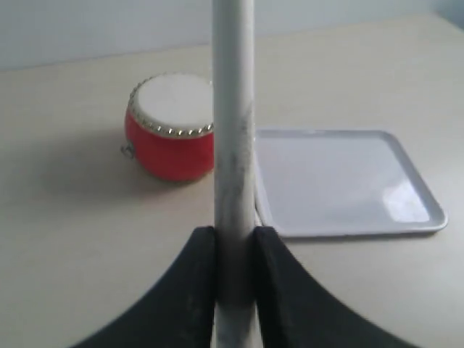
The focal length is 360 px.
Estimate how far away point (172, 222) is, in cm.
43.7
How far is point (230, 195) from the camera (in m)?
0.105
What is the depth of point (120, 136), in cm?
52.3
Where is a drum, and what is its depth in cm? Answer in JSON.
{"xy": [168, 125], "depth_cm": 40.3}
